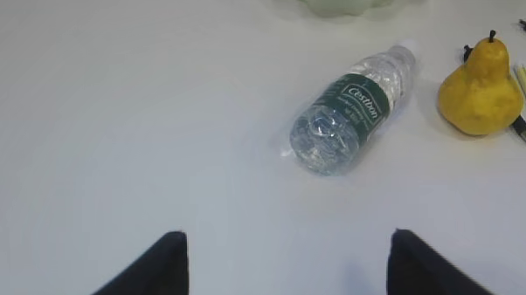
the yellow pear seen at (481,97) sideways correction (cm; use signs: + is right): 17.6
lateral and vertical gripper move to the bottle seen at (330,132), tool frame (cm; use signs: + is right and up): (3.9, -4.5)
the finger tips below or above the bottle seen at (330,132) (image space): below
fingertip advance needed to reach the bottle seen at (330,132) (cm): 24.3
